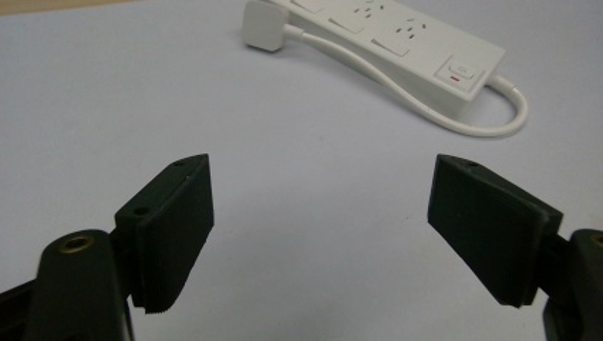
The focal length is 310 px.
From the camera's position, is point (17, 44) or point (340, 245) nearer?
point (340, 245)

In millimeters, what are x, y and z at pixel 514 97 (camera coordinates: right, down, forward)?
(173, -60, 249)

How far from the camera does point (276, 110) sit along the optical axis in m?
0.234

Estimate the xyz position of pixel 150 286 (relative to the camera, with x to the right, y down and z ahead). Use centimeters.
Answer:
(-3.5, 2.7, 7.1)

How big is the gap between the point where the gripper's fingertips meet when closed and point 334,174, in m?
0.092

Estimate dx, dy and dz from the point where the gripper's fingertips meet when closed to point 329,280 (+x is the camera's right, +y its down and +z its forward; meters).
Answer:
(0.005, 0.052, 0.052)

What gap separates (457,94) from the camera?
0.221 meters

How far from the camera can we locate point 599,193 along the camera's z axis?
0.688 ft

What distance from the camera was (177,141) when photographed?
0.695 ft

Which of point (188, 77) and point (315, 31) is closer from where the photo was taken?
point (188, 77)

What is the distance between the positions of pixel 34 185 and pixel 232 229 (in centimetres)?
12.5

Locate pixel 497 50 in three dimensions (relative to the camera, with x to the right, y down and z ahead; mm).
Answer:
(163, -101, 256)

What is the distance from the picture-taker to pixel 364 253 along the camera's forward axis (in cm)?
17.5

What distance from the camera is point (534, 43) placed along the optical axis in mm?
313

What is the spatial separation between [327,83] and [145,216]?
21.2 cm

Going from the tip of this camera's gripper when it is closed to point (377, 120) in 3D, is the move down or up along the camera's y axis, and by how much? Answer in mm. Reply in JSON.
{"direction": "up", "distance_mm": 46}

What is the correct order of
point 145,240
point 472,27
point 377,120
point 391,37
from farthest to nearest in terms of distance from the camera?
point 472,27 → point 391,37 → point 377,120 → point 145,240

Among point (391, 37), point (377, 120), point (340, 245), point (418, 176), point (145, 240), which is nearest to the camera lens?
point (145, 240)

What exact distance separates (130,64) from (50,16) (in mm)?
112

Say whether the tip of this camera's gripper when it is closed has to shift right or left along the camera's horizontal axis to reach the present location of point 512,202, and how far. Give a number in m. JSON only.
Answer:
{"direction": "right", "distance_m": 0.042}

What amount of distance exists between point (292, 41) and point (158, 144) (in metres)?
0.155

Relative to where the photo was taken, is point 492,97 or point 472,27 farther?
point 472,27

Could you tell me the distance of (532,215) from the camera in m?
0.071

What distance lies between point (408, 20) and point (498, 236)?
0.251 m

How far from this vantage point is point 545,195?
20.6 centimetres

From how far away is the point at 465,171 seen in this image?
89 mm

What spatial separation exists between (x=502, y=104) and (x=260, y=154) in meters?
0.203
